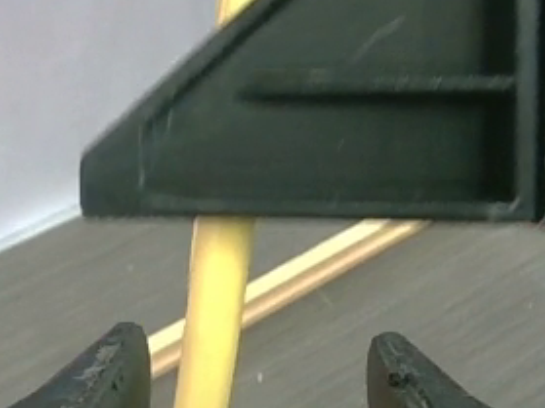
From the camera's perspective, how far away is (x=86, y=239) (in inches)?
27.93

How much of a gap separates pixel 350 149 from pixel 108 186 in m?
0.046

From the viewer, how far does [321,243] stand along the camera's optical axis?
0.700 m

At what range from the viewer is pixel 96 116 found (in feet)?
2.255

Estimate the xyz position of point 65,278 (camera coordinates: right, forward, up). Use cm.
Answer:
(-16.9, 68.7, -6.1)

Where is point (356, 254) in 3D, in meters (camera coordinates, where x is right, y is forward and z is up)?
(0.067, 0.676, -0.041)

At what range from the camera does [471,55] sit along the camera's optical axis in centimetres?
15.5

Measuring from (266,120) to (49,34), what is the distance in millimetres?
494

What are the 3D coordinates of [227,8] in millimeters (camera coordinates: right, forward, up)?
(-9, 165, 38)

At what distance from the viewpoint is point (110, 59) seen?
2.154ft

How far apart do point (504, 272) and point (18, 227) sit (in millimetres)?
404

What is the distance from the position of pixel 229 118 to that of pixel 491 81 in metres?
0.048

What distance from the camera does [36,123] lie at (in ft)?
2.165

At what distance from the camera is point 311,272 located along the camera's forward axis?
0.657 m

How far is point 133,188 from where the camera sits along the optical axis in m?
0.158

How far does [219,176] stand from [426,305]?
0.524 meters

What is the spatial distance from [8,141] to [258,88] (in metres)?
0.540

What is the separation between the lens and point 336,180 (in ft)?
0.518
